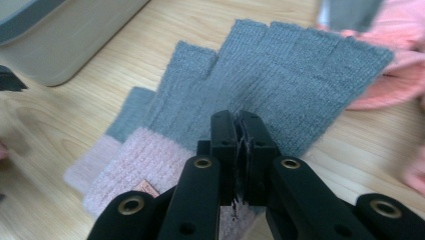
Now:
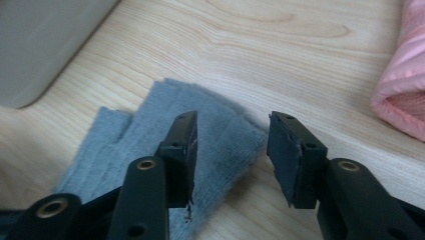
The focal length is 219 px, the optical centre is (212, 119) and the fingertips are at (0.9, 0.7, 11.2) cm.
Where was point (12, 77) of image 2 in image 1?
[57, 61]
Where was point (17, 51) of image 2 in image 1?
[65, 43]
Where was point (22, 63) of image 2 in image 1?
[66, 51]
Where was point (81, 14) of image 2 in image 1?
[108, 22]
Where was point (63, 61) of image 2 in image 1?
[91, 54]
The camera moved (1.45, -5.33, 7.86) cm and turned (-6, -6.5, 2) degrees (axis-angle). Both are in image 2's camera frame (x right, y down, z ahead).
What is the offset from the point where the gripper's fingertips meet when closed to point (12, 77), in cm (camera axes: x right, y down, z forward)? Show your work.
Match in image 1: (57, 61)
Lens distortion: small
Without the rotation = (57, 61) rotated by (6, 6.5, -2) degrees = (85, 46)
Shift in x = 85 - 12 = 73 px
Pixels from centre = 85 - 212 = -127 px
Depth = (focal length · move right - pixels from centre · move ahead) / shift = (219 · 1.45 - (-127) · 7.86) / 73 = (317.55 - (-998.22)) / 73 = 1315.77 / 73 = 18.0 cm
Right of the camera ≈ -16.6 cm
Down from the camera ≈ -3.5 cm
Offset = (right, down, depth) - fingertips = (-16.6, -3.5, 18.0) - (0.9, 0.7, 11.2) = (-17.5, -4.2, 6.8) cm
Between the fingers? no
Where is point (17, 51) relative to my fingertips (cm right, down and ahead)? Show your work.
Match in image 1: (65, 43)
Lens distortion: small
Without the rotation = (65, 43) rotated by (6, 6.5, -2) degrees = (91, 27)
Shift in x = 91 - 17 = 74 px
Pixels from centre = 91 - 212 = -121 px
Depth = (focal length · move right - pixels from centre · move ahead) / shift = (219 · 1.45 - (-121) · 7.86) / 74 = (317.55 - (-951.06)) / 74 = 1268.61 / 74 = 17.1 cm
Right of the camera ≈ -15.4 cm
Down from the camera ≈ -5.4 cm
Offset = (right, down, depth) - fingertips = (-15.4, -5.4, 17.1) - (0.9, 0.7, 11.2) = (-16.3, -6.1, 5.9) cm
Between the fingers? no
